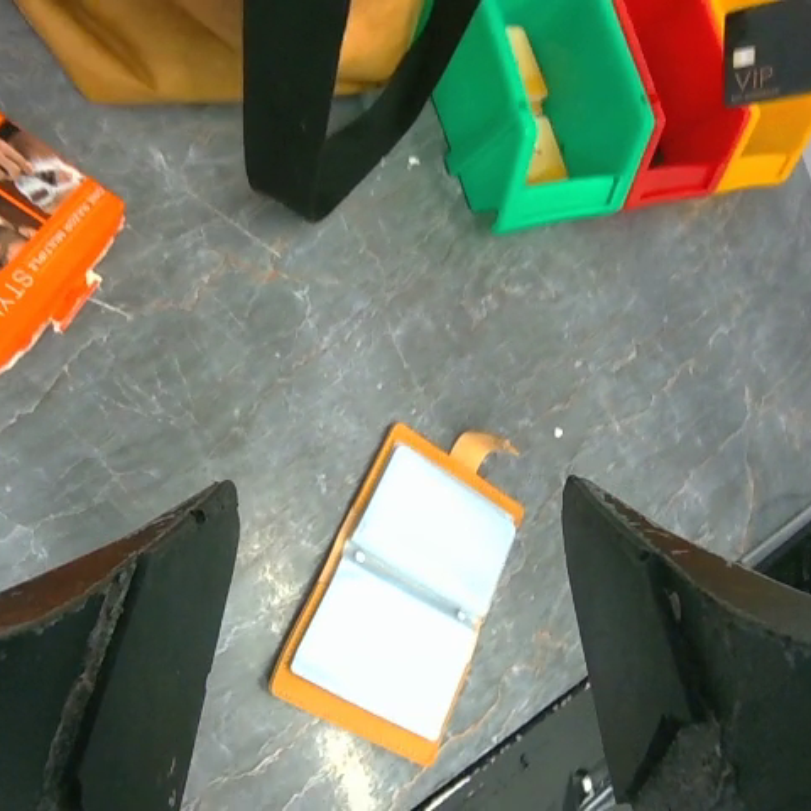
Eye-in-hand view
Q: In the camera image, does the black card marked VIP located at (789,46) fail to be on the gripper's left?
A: yes
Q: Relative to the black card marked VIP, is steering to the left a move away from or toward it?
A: away from
